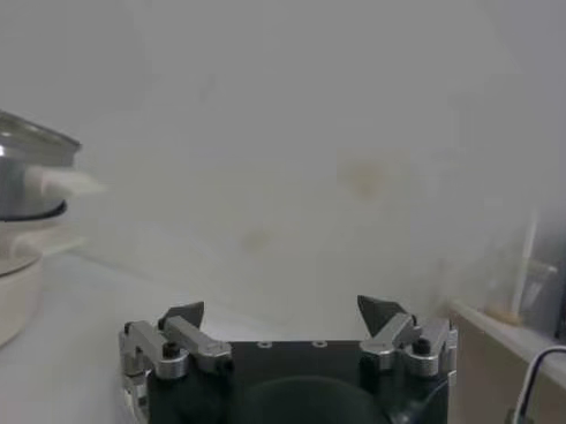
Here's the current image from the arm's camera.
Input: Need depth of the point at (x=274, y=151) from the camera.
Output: Roughly 70 centimeters.
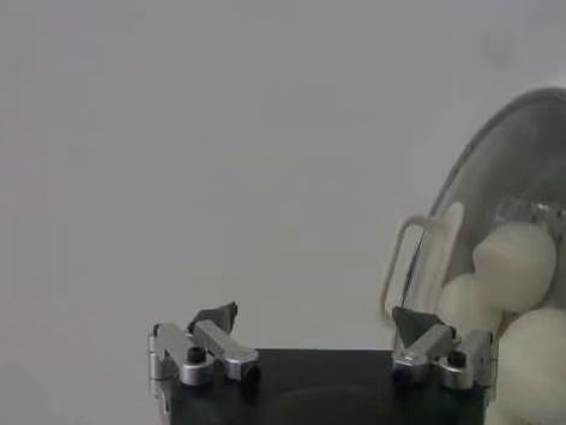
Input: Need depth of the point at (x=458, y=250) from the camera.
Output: Roughly 39 centimeters.
